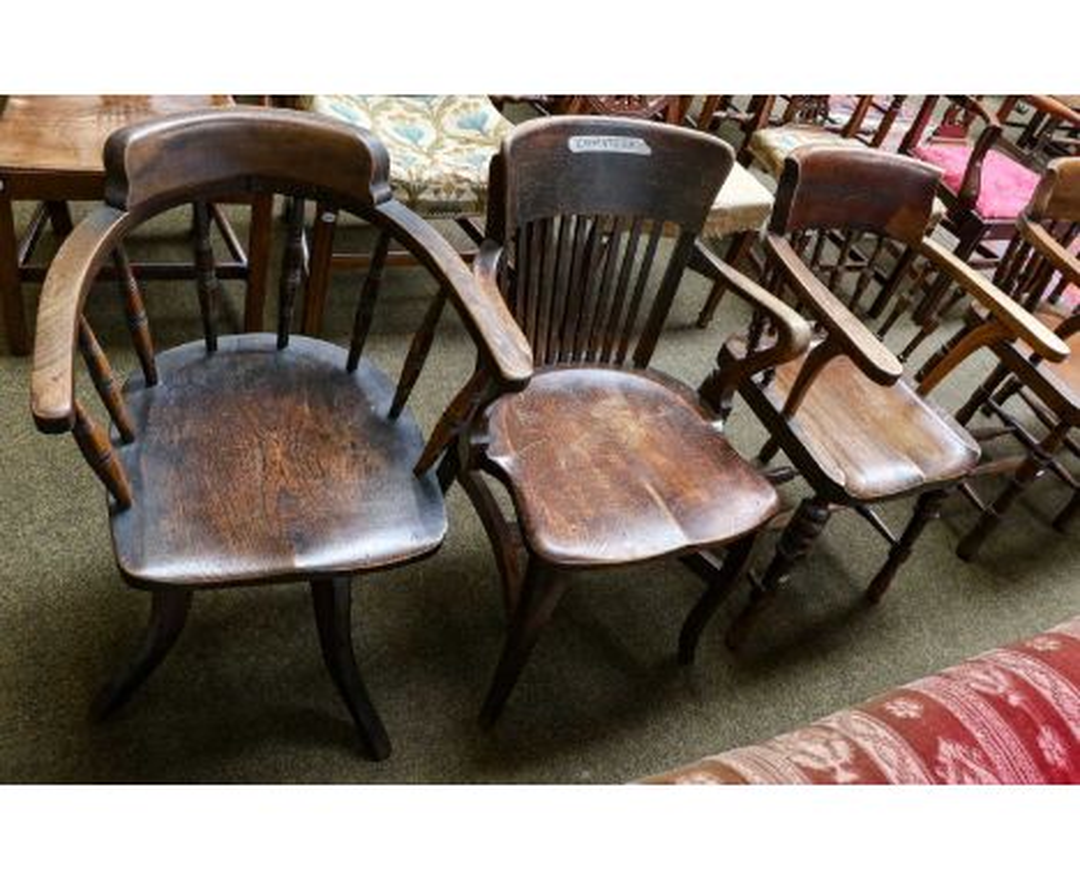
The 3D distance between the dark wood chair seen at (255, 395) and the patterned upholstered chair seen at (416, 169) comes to 68 cm.
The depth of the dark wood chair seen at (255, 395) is 156 cm.
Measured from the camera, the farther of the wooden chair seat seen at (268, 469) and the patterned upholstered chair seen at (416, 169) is the patterned upholstered chair.
